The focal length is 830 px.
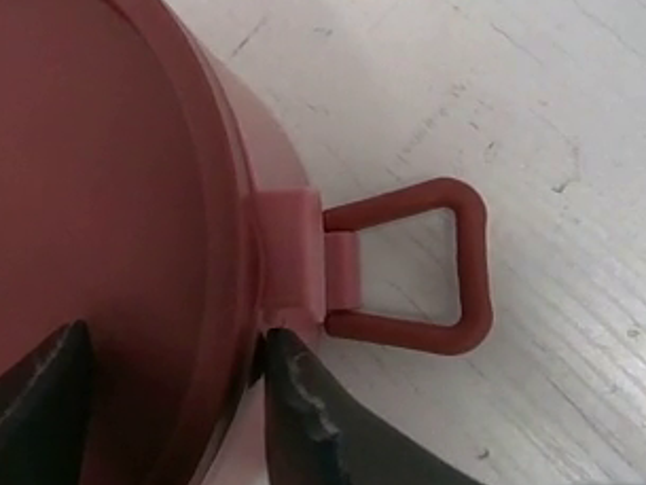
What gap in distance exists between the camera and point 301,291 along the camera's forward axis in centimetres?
14.0

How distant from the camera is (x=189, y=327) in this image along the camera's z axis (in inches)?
5.56

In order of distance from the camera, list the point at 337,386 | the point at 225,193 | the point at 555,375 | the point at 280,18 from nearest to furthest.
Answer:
the point at 337,386 < the point at 225,193 < the point at 555,375 < the point at 280,18

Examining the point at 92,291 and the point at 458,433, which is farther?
the point at 458,433

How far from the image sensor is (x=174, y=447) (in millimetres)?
131

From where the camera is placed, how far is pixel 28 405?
0.099m

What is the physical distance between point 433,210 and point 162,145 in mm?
77

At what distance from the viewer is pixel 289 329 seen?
150 millimetres

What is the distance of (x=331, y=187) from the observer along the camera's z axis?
8.09 inches

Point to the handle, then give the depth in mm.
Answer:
(403, 267), 200 mm

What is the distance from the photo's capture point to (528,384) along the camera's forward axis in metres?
0.193

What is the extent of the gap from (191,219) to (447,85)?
0.283ft

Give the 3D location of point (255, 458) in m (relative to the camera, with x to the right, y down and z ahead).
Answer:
(-0.017, 0.053, 0.201)

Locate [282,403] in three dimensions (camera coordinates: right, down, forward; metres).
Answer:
(-0.006, 0.022, 0.111)

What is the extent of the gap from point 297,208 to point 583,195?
0.082 meters

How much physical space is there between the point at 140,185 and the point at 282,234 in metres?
0.028

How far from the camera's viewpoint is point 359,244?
0.201m

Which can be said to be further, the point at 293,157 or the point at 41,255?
the point at 293,157
